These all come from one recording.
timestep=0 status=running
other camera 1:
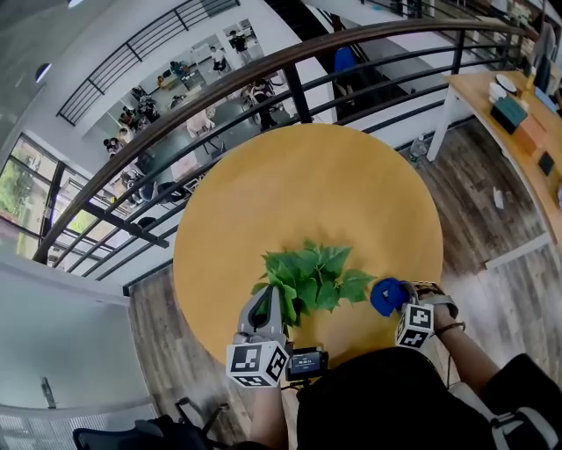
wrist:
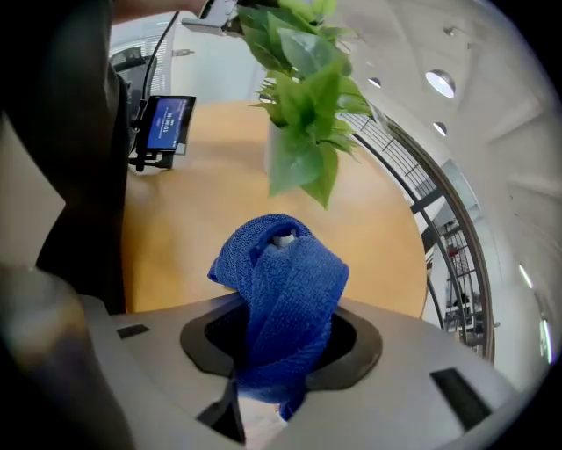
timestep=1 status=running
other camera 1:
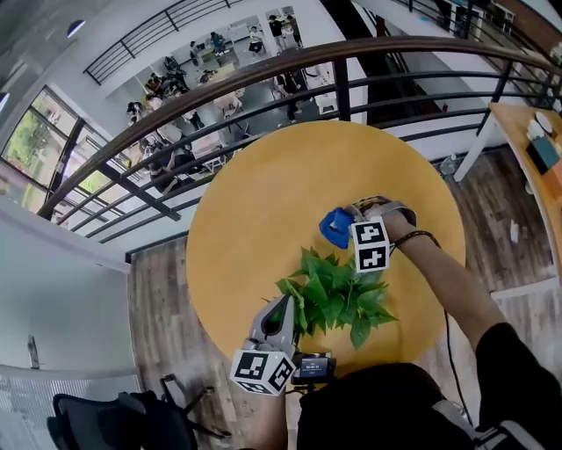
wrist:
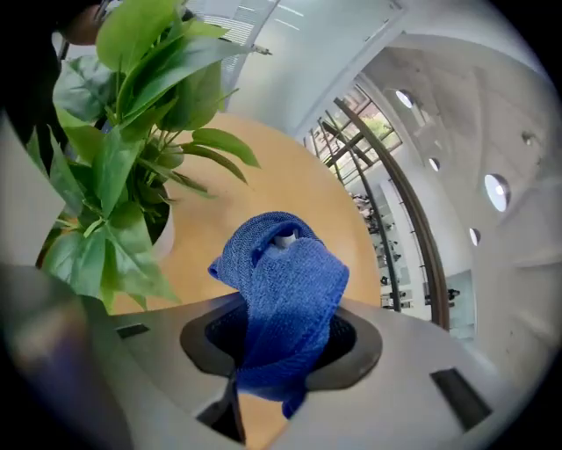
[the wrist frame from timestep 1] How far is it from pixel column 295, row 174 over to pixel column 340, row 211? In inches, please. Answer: Just about 8.2 inches.
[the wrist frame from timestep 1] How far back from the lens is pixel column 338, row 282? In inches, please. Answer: Roughly 2.6 inches from the viewpoint.
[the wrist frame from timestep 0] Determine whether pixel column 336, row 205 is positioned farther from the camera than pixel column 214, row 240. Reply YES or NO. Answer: YES
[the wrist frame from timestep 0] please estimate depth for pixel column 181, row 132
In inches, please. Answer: About 6.6 inches from the camera.
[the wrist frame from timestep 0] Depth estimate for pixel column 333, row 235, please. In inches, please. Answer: Depth: 8.8 inches.
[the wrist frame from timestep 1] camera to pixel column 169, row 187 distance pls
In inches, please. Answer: Its depth is about 8.3 inches.
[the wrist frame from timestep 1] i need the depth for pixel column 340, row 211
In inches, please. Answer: 18.1 inches, roughly.
